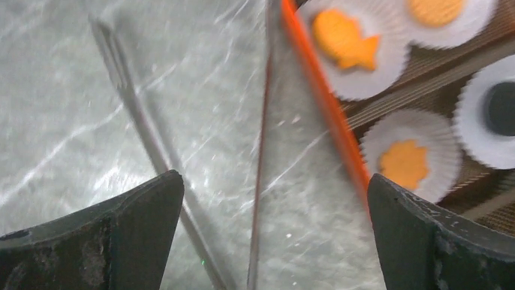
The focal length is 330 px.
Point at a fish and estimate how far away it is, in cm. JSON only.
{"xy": [344, 46], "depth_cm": 25.7}
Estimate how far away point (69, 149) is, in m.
0.270
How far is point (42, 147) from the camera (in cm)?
26.8
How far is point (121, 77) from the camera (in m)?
0.268
